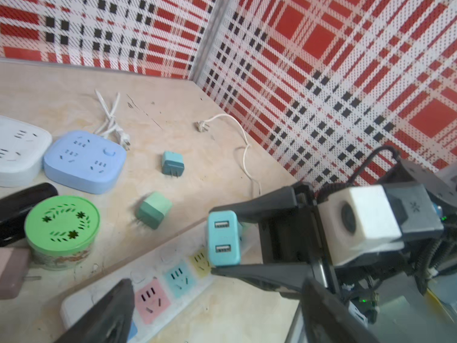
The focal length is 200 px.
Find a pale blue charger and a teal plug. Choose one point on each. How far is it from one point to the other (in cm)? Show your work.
Pale blue charger: pixel (84, 159), depth ≈ 31.5 cm
Teal plug: pixel (173, 166), depth ≈ 41.1 cm
Offset across the image ≈ 11.8 cm
Depth offset = 41.1 − 31.5 = 9.6 cm
Straight-line distance = √(offset across the image² + depth offset²) = √(11.8² + 9.6²) = 15.2 cm
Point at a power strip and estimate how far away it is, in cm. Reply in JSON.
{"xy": [169, 275], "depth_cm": 26.2}
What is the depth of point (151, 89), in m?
0.632
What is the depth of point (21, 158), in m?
0.271
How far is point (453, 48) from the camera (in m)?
0.478
